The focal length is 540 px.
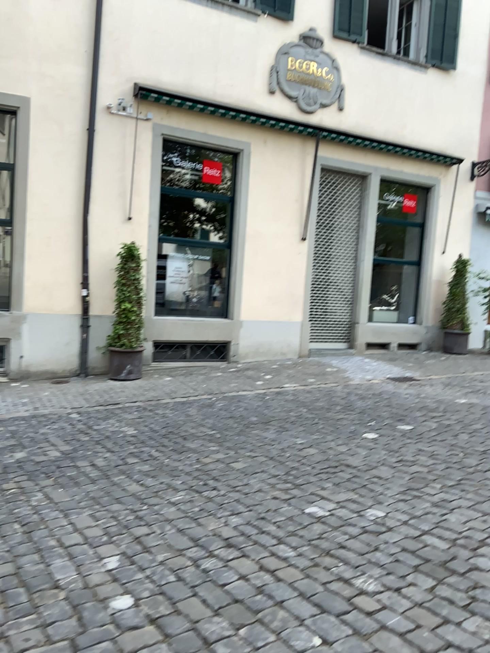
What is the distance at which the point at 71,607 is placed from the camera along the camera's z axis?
7.77 feet

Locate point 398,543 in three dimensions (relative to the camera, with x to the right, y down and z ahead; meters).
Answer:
(0.82, 1.18, 2.91)

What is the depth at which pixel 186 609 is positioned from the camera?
233cm

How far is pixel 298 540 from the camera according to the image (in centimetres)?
296

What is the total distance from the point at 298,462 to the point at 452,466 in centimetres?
118

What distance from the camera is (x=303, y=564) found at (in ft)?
8.87

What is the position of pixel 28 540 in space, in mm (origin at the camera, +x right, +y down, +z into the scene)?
(-1223, 1213, 3029)

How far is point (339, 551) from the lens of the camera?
9.29 feet

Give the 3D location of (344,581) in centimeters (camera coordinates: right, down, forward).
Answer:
(46, 121, 253)

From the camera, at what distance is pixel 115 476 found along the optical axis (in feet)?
13.4

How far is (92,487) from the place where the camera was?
3.87 metres

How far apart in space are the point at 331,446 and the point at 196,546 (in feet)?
6.95

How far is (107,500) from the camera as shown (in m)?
3.62

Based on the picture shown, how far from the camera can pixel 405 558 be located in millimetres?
2738
